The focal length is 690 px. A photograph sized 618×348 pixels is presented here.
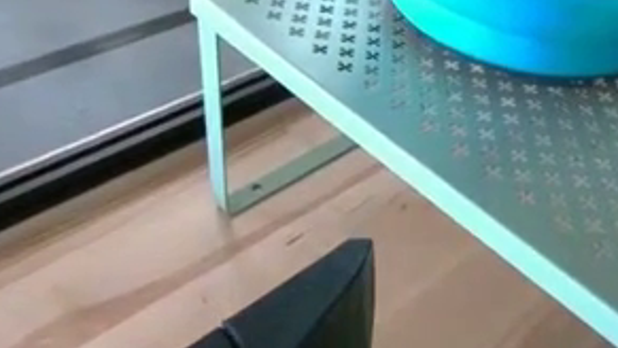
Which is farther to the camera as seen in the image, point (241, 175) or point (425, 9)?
point (241, 175)

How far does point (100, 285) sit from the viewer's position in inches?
15.66

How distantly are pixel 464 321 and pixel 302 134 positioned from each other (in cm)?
18.1

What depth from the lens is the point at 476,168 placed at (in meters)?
0.245

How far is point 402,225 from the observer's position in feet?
1.405

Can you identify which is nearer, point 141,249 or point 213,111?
point 213,111

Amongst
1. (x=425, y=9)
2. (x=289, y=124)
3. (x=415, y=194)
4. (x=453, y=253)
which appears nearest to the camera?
(x=425, y=9)

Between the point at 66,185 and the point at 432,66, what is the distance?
0.819ft

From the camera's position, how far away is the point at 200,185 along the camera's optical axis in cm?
45.2

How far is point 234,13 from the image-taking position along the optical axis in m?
0.316

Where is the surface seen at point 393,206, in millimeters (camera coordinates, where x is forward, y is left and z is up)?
(440, -55, -21)

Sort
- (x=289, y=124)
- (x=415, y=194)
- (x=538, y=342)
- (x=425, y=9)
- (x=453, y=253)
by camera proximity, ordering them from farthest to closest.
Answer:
(x=289, y=124)
(x=415, y=194)
(x=453, y=253)
(x=538, y=342)
(x=425, y=9)

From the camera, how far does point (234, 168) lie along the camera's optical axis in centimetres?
46.4

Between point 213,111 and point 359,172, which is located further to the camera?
point 359,172

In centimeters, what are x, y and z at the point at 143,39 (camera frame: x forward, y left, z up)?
(206.7, 45.5, 38.4)

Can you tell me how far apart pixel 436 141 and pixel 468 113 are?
2.3cm

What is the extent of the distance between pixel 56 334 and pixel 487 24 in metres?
0.264

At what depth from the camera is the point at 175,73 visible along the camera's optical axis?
1955 mm

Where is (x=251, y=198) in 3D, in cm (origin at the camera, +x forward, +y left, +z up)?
(44.4, 3.3, -1.5)

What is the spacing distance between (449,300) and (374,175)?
0.357 feet

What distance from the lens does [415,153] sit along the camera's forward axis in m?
0.251

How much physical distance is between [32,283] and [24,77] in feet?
5.419

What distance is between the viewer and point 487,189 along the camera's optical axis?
238mm
